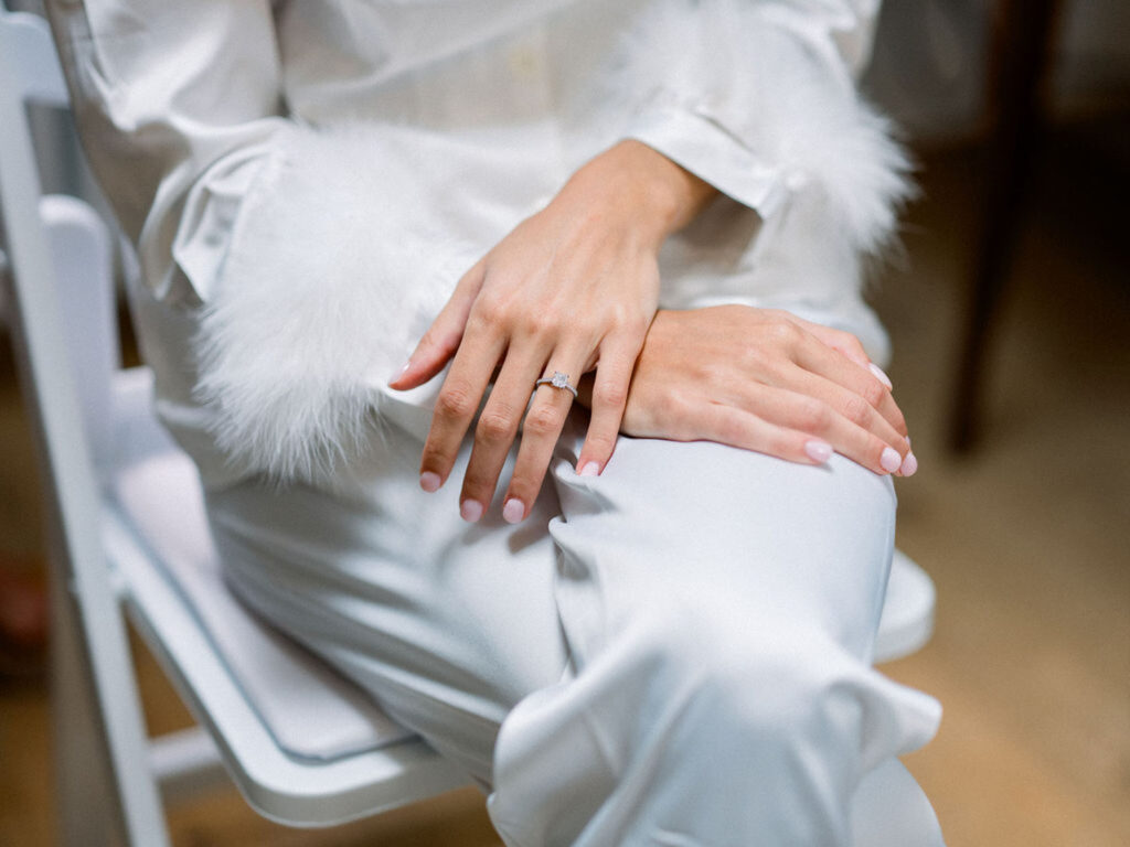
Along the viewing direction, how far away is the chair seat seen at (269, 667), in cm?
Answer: about 94.0 centimetres
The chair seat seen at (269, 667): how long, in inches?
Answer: about 16.5 inches
